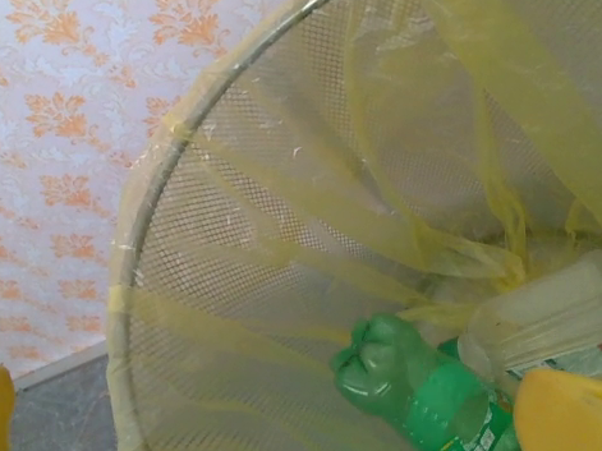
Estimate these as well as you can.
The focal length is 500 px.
How far does the spot at pixel (594, 22) lie from the point of view of this shot? Tell me briefly. -> Estimated at 20.2 centimetres.
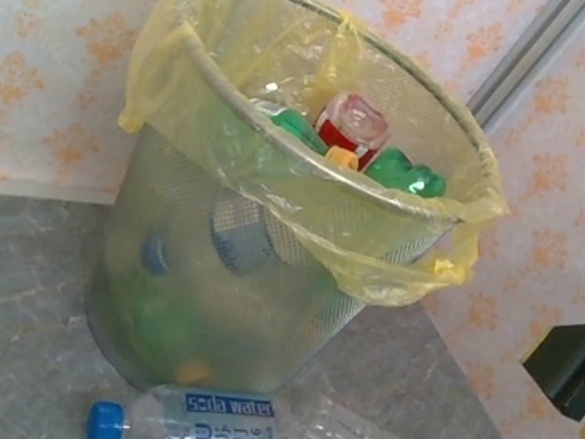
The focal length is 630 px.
How far does the spot at pixel (442, 37) lie from the point of view of this shot? Tell me briefly. -> Estimated at 75.1 centimetres.
